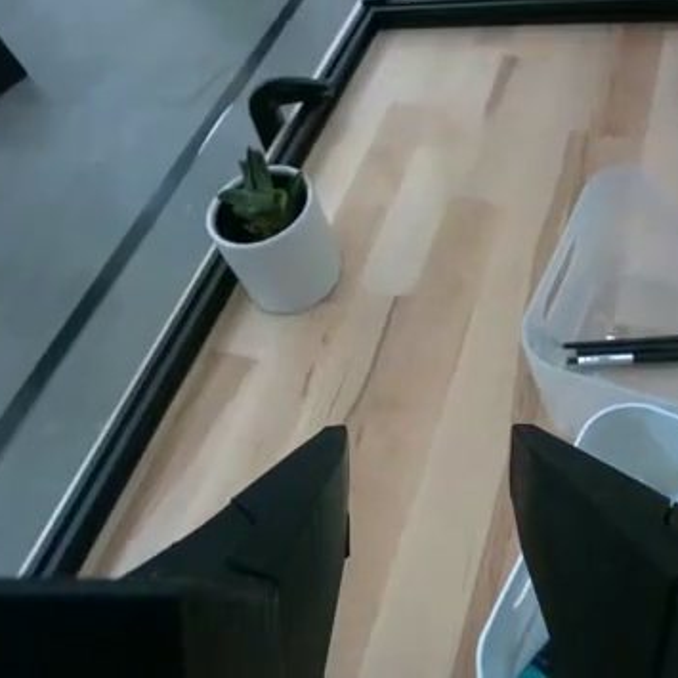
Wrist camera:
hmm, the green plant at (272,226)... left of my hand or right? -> left
